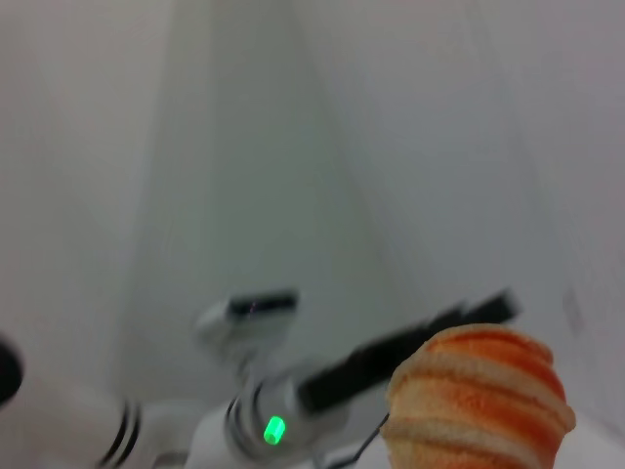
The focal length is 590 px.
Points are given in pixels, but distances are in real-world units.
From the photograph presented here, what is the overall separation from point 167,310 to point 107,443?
0.424 metres

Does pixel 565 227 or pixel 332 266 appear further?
pixel 332 266

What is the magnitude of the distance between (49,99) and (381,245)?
1.795ft

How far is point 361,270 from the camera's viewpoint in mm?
999

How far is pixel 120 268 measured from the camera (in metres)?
0.871

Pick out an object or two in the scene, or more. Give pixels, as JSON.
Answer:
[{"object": "long bread", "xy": [479, 401]}]

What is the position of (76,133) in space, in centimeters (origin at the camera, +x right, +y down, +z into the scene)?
(-33.8, -14.3, 83.2)

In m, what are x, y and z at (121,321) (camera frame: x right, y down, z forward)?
(-0.292, 0.127, 0.881)

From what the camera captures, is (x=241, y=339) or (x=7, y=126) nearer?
(x=241, y=339)

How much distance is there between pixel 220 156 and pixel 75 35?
25.3 cm

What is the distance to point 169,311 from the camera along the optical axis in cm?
90.2

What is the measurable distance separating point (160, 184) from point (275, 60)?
0.260 metres

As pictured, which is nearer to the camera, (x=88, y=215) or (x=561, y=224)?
(x=561, y=224)

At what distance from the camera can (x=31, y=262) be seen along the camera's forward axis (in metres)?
0.833

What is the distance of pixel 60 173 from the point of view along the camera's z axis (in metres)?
0.831

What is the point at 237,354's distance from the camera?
54.2 centimetres

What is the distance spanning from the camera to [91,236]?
85.4 centimetres

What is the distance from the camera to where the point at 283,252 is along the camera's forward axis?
3.121ft
